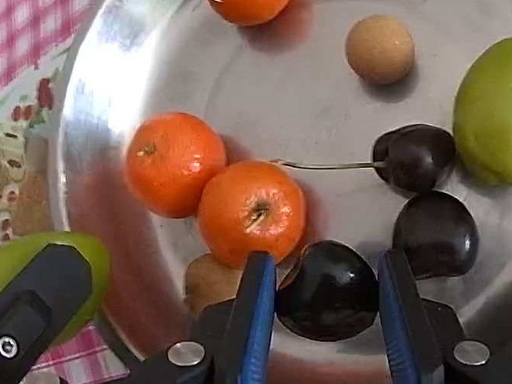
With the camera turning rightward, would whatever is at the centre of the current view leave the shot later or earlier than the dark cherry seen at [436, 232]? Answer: earlier
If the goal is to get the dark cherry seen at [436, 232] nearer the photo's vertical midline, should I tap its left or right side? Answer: right
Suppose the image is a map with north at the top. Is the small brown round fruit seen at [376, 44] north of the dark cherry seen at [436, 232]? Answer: yes
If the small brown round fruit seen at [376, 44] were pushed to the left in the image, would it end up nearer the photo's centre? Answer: yes
